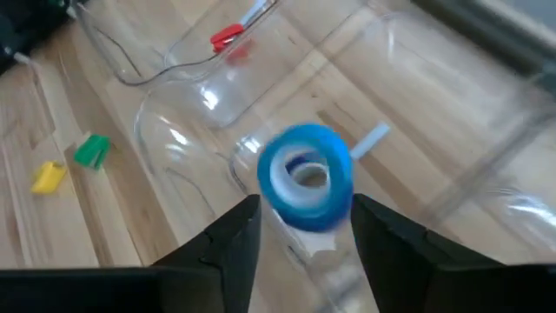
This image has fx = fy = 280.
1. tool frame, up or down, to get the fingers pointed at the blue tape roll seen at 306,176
down
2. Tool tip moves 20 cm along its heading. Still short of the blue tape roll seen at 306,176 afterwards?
no
